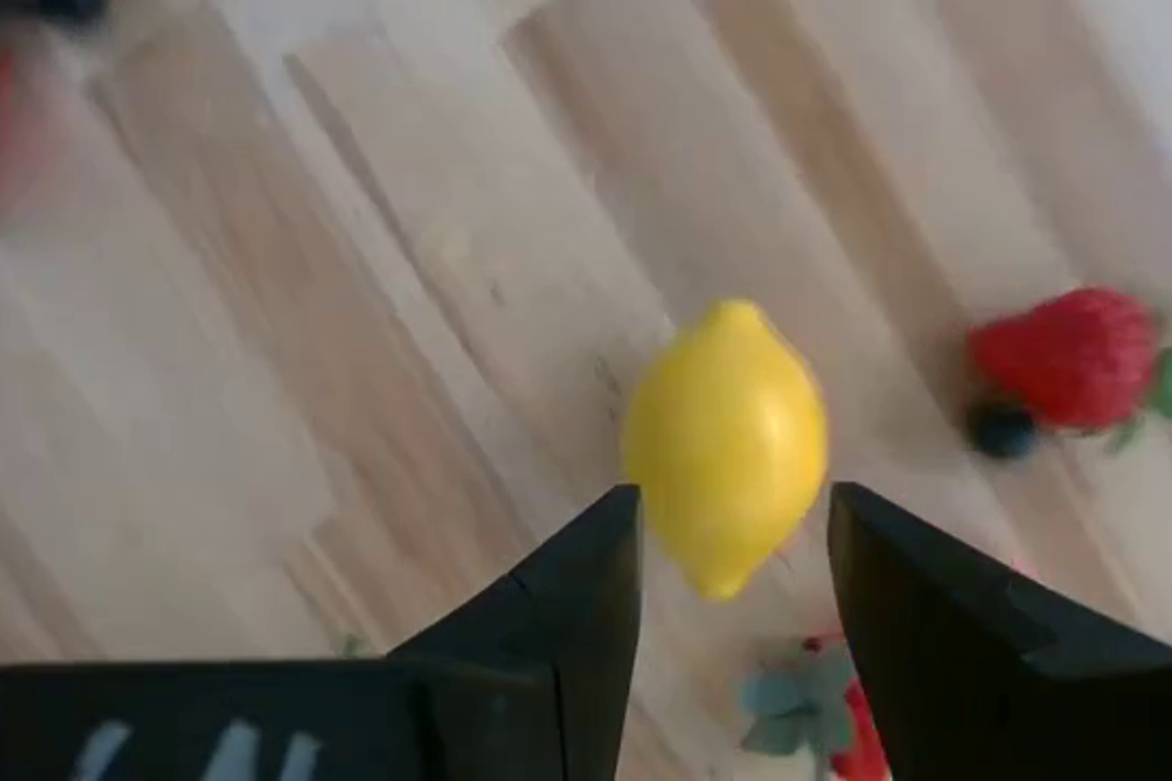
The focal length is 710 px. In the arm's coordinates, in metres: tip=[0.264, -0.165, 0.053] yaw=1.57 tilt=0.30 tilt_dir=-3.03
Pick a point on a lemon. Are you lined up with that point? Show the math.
Lemon: at (728, 443)
Where the gripper would land: (738, 485)
Gap right in the picture ≈ -0.002 m
Gap up in the picture ≈ 0.008 m
Picture right, in the arm's axes = (cos(yaw), sin(yaw)) = (cos(1.57), sin(1.57)) = (0.001, 1.000)
Picture up, in the arm's axes = (-sin(yaw), cos(yaw)) = (-1.000, 0.001)
Move = gap right × picture right + gap up × picture up = -0.002 × (0.001, 1.000) + 0.008 × (-1.000, 0.001) = (-0.008, -0.002) m
New position = tip + move = (0.264, -0.165) + (-0.008, -0.002) = (0.256, -0.167) m
Length of the move = √((-0.008)² + (-0.002)²) = 0.008 m
Lined up (within 0.02 m)? 0.008 < 0.02, so yes
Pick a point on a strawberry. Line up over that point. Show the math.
Strawberry: at (1077, 361)
Where the gripper would land: (738, 485)
Gap right in the picture ≈ 0.071 m
Gap up in the picture ≈ 0.023 m
Picture right, in the arm's axes = (cos(yaw), sin(yaw)) = (cos(1.57), sin(1.57)) = (0.001, 1.000)
Picture up, in the arm's axes = (-sin(yaw), cos(yaw)) = (-1.000, 0.001)
Move = gap right × picture right + gap up × picture up = 0.071 × (0.001, 1.000) + 0.023 × (-1.000, 0.001) = (-0.023, 0.071) m
New position = tip + move = (0.264, -0.165) + (-0.023, 0.071) = (0.241, -0.094) m
Length of the move = √((-0.023)² + 0.071²) = 0.075 m
Lined up before moving (within 0.02 m)? 0.075 ≥ 0.02, so no
